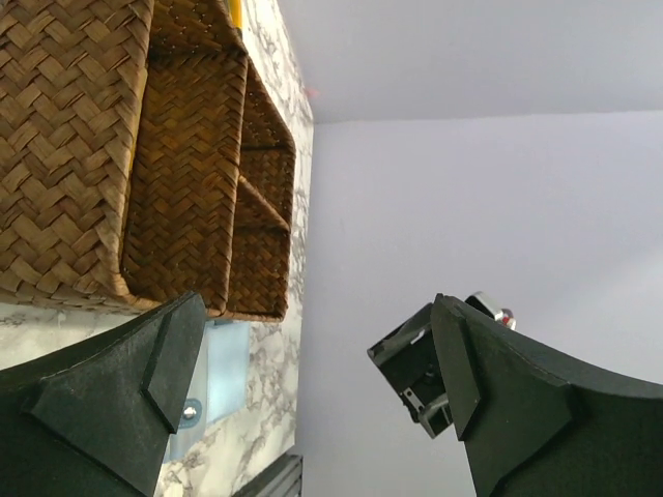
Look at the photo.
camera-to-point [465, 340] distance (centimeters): 12
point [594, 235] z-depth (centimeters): 83
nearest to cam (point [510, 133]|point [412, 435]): point [412, 435]
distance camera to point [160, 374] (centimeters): 12
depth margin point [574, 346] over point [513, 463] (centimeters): 69
